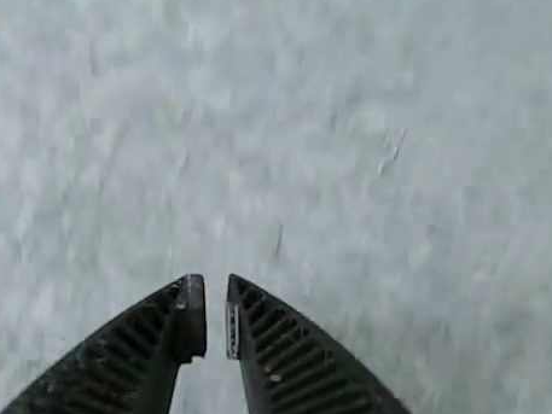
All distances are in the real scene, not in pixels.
The straight-line distance between the spot at pixel (297,402) and the spot at pixel (152,48) is 215 millimeters.
The 3D distance between the spot at pixel (296,194) and the spot at pixel (7,332) comes to 127 millimeters.
Looking through the camera, the spot at pixel (7,332) is about 196 millimeters away.
Looking through the camera, the spot at pixel (528,380) is about 221 millimeters away.
Seen from the camera, the spot at pixel (152,48) lies further off than the spot at pixel (297,402) by about 174 millimeters.
The estimated depth of the spot at pixel (493,22) from the camera is 303 millimeters.
